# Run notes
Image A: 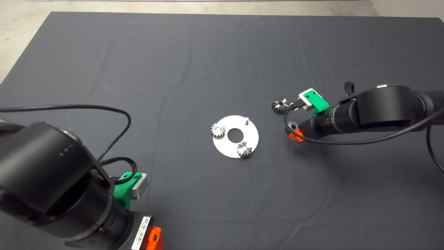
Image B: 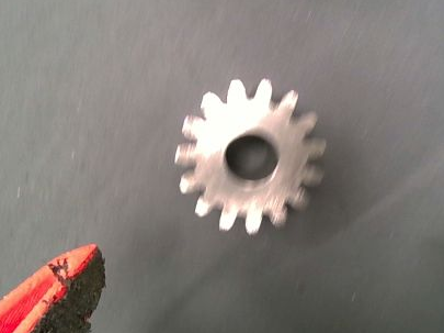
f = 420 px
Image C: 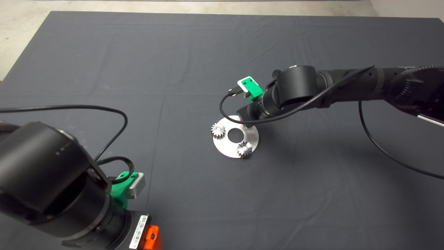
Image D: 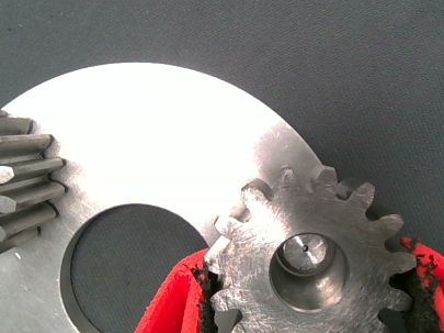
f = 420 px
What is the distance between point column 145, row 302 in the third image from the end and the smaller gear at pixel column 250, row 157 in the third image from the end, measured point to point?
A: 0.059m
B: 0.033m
A
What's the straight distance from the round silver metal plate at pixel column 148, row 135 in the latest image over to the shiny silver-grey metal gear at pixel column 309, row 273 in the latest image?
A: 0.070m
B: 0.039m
A
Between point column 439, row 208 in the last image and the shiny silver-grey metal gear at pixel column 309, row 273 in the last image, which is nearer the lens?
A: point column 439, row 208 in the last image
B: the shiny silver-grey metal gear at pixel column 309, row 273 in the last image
B
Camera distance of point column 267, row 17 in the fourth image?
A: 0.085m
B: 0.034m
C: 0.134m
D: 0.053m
C
